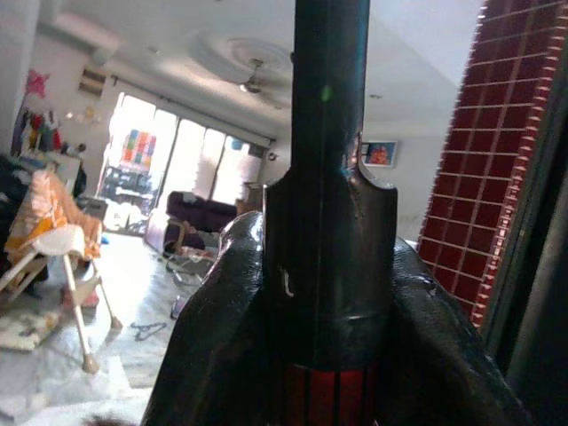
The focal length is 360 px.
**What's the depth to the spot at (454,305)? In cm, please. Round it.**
approx. 6 cm

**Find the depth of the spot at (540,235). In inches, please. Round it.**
approx. 28 in

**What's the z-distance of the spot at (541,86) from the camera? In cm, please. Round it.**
approx. 71 cm

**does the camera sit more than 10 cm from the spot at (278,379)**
no

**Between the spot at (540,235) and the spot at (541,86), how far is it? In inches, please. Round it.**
approx. 12 in

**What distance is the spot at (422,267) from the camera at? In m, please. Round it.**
approx. 0.07 m

